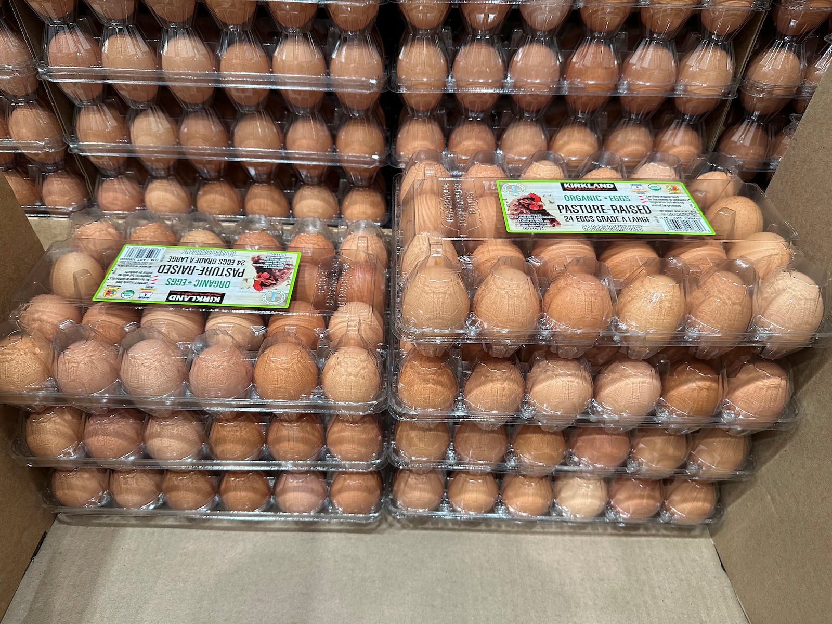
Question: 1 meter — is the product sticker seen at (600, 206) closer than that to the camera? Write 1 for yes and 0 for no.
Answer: 1

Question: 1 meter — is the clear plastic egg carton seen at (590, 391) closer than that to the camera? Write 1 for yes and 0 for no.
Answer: 1

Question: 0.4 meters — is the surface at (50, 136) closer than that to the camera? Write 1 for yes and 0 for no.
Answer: 0

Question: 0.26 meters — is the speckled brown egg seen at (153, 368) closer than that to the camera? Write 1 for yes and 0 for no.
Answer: 0

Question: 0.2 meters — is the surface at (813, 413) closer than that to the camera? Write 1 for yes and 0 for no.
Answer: 0

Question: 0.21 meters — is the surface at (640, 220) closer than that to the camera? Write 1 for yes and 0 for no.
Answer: 0

